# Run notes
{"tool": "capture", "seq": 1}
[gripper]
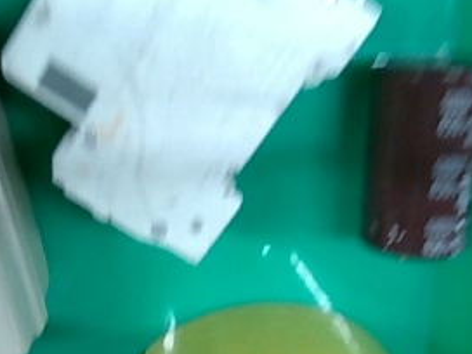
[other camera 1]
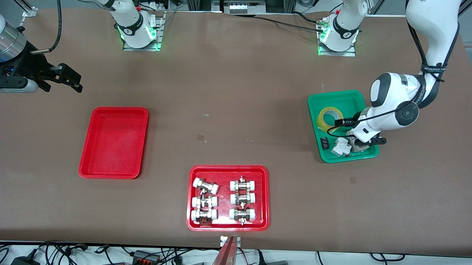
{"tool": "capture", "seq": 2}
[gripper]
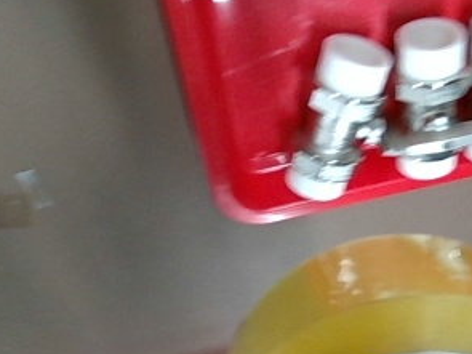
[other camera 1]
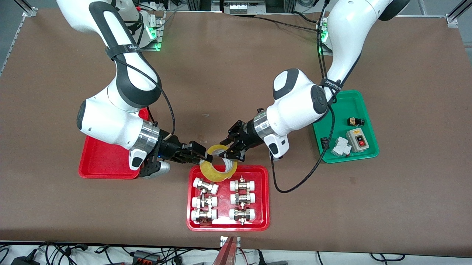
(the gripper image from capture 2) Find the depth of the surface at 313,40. Roughly 38.9 cm.
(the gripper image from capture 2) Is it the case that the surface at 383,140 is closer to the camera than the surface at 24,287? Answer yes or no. yes
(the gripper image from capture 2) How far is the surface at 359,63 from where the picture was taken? 37.1 cm, roughly.
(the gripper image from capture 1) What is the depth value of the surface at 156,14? It's 15.3 cm away.
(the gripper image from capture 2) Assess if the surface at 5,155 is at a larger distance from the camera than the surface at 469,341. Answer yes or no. yes
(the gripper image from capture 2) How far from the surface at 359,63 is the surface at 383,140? Somewhere around 6.5 cm.
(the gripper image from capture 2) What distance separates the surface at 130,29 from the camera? The depth is 37.3 cm.
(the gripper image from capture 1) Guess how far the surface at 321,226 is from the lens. Roughly 20.7 cm from the viewpoint.
